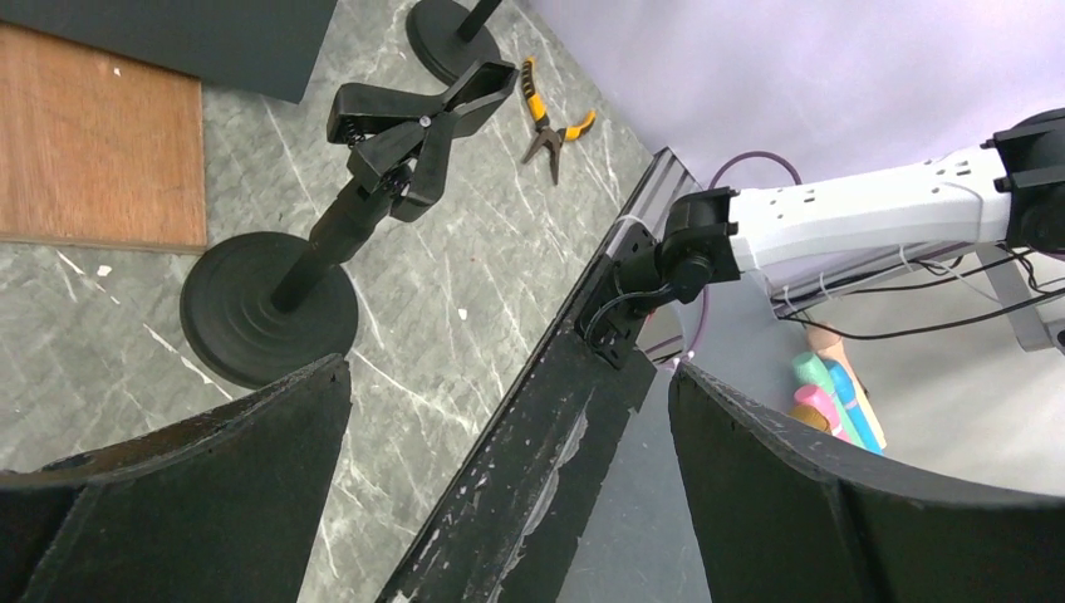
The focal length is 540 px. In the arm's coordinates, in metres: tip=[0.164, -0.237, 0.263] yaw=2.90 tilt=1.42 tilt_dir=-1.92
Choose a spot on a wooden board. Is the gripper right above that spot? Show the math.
Wooden board: pixel (101, 113)
Spot straight below the gripper: (268, 489)
Gap right in the picture ≈ -0.150 m
Gap up in the picture ≈ 0.199 m
Picture right, in the arm's axes = (cos(yaw), sin(yaw)) = (cos(2.90), sin(2.90)) = (-0.971, 0.239)
Picture up, in the arm's axes = (-sin(yaw), cos(yaw)) = (-0.239, -0.971)
Move = gap right × picture right + gap up × picture up = -0.150 × (-0.971, 0.239) + 0.199 × (-0.239, -0.971) = (0.098, -0.229) m
New position = tip + move = (0.164, -0.237) + (0.098, -0.229) = (0.262, -0.466) m
Distance to move = √(0.098² + (-0.229)²) = 0.249 m
Lined up (within 0.02 m)? 0.249 ≥ 0.02, so no
